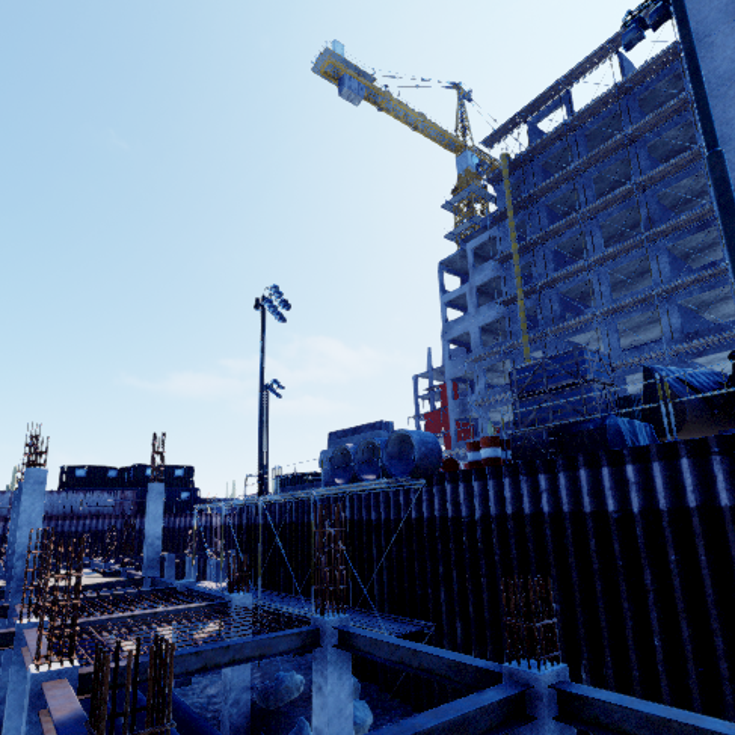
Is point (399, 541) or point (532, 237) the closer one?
point (399, 541)

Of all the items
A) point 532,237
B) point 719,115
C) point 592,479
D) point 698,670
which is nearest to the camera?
point 698,670

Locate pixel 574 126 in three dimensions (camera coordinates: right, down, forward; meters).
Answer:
(16.33, -18.87, 39.85)

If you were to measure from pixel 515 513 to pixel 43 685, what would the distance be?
382 inches

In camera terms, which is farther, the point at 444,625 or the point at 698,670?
the point at 444,625

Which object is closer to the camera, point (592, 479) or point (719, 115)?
point (592, 479)

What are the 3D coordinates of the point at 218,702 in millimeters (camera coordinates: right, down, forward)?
(-4841, 10876, 14800)

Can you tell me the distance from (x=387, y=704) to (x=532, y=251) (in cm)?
3697

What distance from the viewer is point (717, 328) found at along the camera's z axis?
29.7 metres

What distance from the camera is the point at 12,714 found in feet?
32.3

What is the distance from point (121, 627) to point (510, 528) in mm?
10077

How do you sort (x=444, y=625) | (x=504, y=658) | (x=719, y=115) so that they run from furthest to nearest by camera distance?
(x=719, y=115) → (x=444, y=625) → (x=504, y=658)

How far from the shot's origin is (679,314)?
31723mm

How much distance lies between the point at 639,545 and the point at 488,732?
18.2 feet

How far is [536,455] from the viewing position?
12266 millimetres

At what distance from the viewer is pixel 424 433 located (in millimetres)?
16212

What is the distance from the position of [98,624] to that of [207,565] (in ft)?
109

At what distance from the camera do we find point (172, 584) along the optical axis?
1842 centimetres

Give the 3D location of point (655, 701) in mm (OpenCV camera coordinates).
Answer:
(5392, 6246, 8551)

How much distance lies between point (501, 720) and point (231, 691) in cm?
995

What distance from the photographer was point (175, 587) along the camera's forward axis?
17.2m

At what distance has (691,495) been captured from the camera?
8640mm

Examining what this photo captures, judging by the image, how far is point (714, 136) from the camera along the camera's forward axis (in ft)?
33.8
